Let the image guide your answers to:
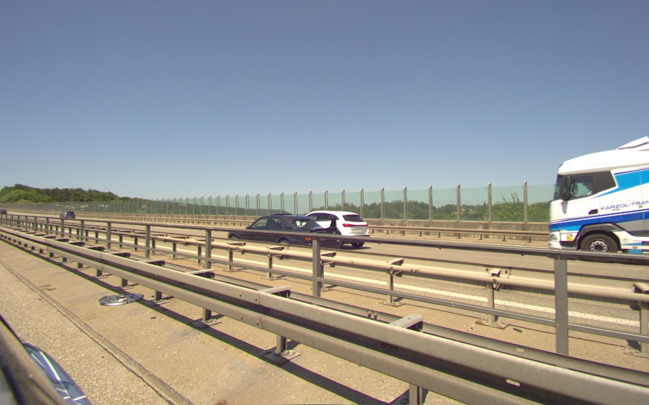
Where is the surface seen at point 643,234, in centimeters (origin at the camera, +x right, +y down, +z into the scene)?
(1019, 101, 1060)

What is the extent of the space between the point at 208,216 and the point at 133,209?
2602 centimetres

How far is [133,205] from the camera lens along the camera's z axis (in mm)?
61302

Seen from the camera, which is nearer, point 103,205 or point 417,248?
point 417,248

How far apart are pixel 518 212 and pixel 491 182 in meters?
4.81

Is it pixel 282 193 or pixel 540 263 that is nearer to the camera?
pixel 540 263

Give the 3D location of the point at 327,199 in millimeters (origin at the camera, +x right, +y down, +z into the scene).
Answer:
(769, -169, 31131)

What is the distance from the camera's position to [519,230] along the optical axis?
19.5 m

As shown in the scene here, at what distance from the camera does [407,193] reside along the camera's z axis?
2591 cm

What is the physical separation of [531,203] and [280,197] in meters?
22.2

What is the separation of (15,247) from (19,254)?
2699 millimetres

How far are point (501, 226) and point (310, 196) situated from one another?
658 inches

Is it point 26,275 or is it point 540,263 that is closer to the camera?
point 26,275

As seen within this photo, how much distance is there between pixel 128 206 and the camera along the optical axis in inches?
2465

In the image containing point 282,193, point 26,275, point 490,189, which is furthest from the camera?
point 282,193

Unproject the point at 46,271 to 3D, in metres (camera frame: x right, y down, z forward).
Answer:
(-5.90, 1.47, 7.29)

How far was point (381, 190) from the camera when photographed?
88.7 feet

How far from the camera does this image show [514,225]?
68.0ft

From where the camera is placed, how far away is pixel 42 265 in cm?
801

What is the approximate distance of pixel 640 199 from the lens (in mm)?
10698

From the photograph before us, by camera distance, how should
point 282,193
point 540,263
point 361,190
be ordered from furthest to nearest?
1. point 282,193
2. point 361,190
3. point 540,263

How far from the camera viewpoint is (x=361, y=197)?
28356 millimetres

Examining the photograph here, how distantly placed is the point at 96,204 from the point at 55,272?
270 ft
